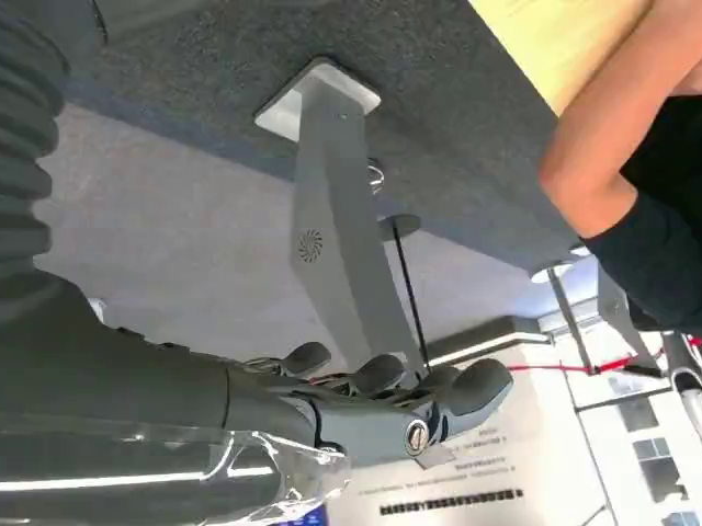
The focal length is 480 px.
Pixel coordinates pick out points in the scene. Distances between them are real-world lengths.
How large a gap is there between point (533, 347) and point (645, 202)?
4.86 meters

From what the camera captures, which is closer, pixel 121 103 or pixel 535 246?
pixel 121 103

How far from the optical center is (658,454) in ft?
14.72

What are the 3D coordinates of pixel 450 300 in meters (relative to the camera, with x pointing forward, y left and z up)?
(4.003, -0.845, -0.321)

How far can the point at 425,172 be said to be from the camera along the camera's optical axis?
6.692 ft

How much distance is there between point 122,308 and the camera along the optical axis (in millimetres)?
2717

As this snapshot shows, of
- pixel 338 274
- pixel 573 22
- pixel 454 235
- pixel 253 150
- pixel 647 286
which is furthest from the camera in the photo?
pixel 454 235

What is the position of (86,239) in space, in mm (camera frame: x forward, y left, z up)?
(1989, 1091, 98)

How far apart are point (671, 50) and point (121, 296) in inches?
105.20

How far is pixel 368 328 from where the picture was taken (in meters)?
1.12

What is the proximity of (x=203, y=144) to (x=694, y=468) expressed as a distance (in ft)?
16.82

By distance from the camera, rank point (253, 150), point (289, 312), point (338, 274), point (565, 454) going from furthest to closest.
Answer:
point (565, 454) → point (289, 312) → point (253, 150) → point (338, 274)

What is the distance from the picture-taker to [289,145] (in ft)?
5.53

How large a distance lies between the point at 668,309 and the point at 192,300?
2577 millimetres

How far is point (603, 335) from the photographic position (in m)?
5.13

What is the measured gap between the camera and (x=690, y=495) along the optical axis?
4.23m

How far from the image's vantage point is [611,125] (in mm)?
468

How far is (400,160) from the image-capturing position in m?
1.91

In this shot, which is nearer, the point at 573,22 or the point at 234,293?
the point at 573,22

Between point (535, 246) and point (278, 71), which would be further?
point (535, 246)

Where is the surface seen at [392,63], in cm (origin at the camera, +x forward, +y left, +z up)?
(142.6, -12.5, 60.4)

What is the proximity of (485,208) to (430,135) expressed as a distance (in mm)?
828

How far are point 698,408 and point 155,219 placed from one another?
2.09 metres
